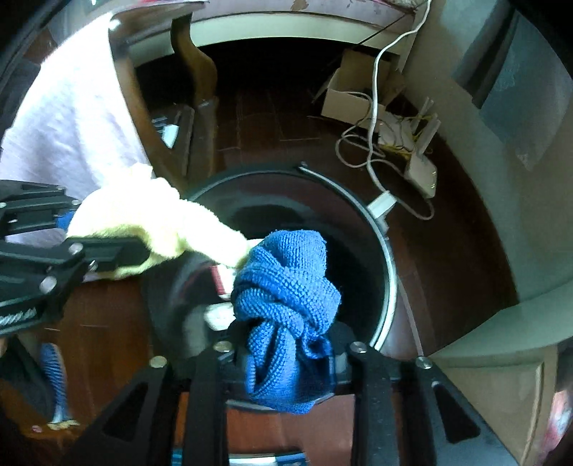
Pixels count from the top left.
Query: Is the surface at (242,355) in excess of 120 mm from the lens? (Y/N)
Result: N.
Query: How far off is the surface at (234,265) from whoever took this picture?
Result: Approximately 136 mm.
Query: Which of the two, the surface at (416,89) or the surface at (332,225), is further from the camera?
Result: The surface at (416,89).
Query: dist the surface at (189,328) to the surface at (332,225)?
Result: Approximately 208 mm.
Query: what depth is the surface at (320,252) at
Result: Approximately 108 mm.
